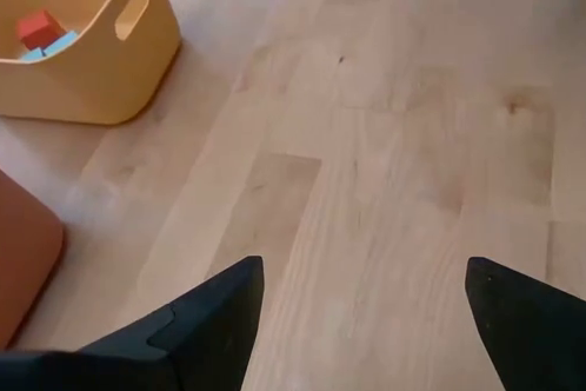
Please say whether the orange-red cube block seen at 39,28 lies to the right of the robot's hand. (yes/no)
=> no
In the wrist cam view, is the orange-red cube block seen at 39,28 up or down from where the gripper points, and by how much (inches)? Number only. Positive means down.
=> -3.8
